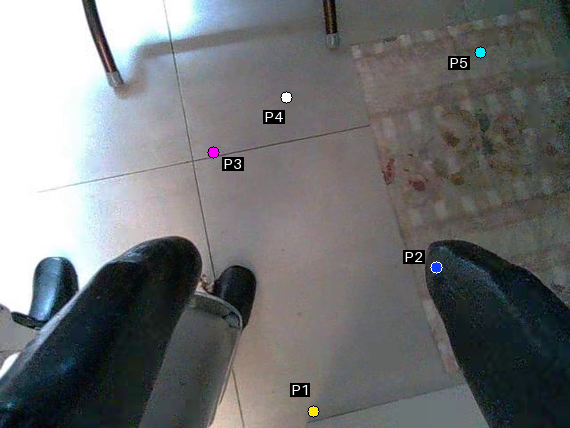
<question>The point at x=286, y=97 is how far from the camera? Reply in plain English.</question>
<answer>The camera sees the point at x=286, y=97 at a depth of 68.5 centimetres.</answer>
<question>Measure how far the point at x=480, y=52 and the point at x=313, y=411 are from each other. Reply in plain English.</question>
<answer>Measured in 3D, the distance from the point at x=480, y=52 to the point at x=313, y=411 is 75.5 centimetres.</answer>
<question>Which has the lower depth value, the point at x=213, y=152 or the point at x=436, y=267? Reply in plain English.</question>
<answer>Measured from the camera, the closer of the point at x=213, y=152 and the point at x=436, y=267 is the point at x=436, y=267.</answer>
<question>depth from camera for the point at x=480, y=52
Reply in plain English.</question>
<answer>Judging by eye, the point at x=480, y=52 is 71.6 centimetres from the camera.</answer>
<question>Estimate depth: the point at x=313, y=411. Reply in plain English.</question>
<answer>The point at x=313, y=411 lies at roughly 62.1 centimetres from the camera.</answer>
